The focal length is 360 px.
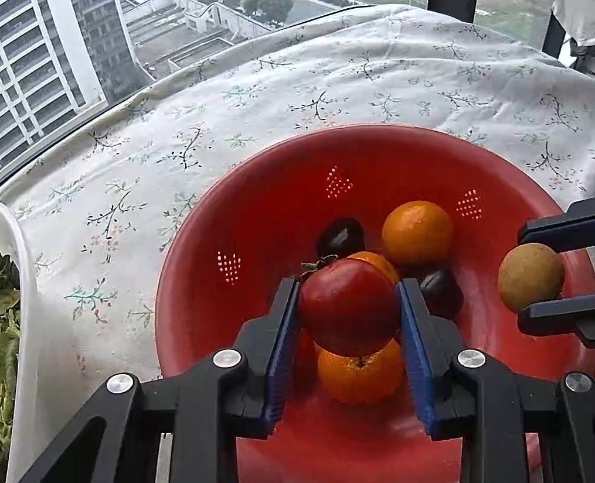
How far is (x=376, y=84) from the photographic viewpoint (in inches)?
12.90

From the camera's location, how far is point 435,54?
0.353m

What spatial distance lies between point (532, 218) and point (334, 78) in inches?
10.08

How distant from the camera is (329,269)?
0.374ft

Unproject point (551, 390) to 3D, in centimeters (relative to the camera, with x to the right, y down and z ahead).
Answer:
(5.8, 3.8, 6.5)

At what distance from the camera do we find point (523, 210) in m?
0.162

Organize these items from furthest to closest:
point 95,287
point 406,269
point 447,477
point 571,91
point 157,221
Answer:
1. point 571,91
2. point 157,221
3. point 95,287
4. point 406,269
5. point 447,477

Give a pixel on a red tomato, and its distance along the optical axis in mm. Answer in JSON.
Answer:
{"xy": [350, 307], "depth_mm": 105}

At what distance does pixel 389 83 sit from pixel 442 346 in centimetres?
30.9

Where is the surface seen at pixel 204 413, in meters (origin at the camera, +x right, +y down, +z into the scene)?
(-0.020, 0.035, 0.067)

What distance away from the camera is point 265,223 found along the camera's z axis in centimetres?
19.9

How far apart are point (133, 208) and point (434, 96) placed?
0.285m

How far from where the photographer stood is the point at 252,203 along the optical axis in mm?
192

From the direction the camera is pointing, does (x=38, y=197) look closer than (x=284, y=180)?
No

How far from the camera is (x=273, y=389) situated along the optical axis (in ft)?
0.262

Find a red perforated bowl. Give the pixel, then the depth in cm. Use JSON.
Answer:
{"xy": [253, 233], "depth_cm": 19.5}

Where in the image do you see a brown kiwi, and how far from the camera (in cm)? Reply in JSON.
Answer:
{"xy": [530, 277], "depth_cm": 11.1}

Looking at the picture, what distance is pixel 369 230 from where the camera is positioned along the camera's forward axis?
21.7cm

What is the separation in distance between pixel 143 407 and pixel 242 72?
369 mm
